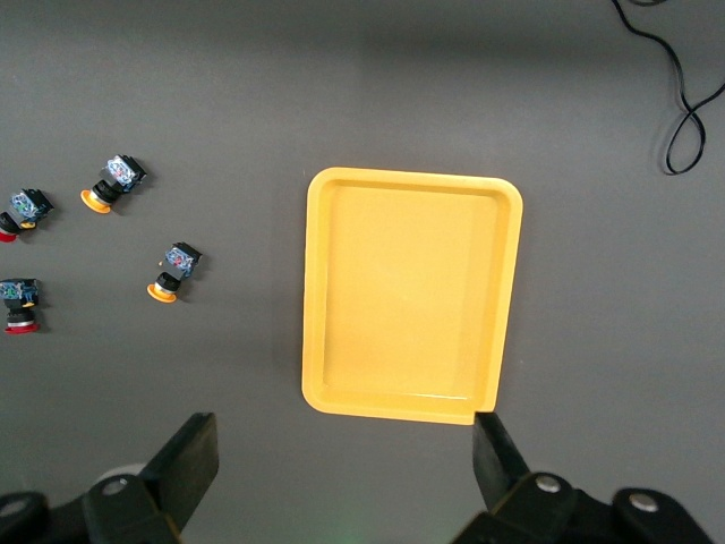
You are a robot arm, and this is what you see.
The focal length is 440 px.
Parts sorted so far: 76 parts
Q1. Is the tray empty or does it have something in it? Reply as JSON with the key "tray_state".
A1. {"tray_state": "empty"}

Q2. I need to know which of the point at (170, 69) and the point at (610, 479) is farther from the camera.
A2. The point at (610, 479).

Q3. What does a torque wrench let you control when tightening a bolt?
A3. How much torque is applied

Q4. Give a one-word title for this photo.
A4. Workspace

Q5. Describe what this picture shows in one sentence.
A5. A yellow tray sits on a grey surface with four small button-like electronic parts to its left, a black cable at the top right and dark gripper jaws along the bottom edge.

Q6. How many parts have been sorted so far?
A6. So far, 76 parts have been sorted.

